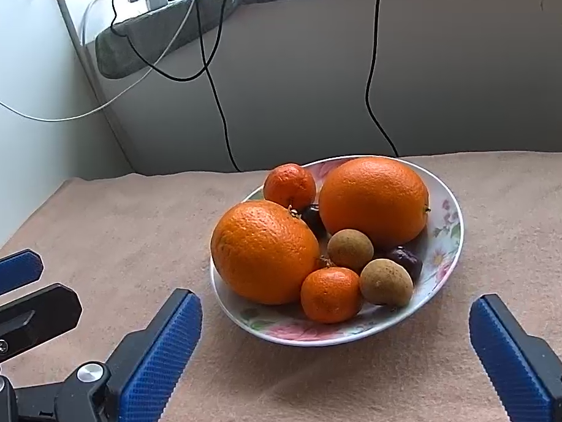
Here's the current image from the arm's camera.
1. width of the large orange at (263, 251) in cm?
6.2 centimeters
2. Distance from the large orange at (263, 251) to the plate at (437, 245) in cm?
11.2 centimeters
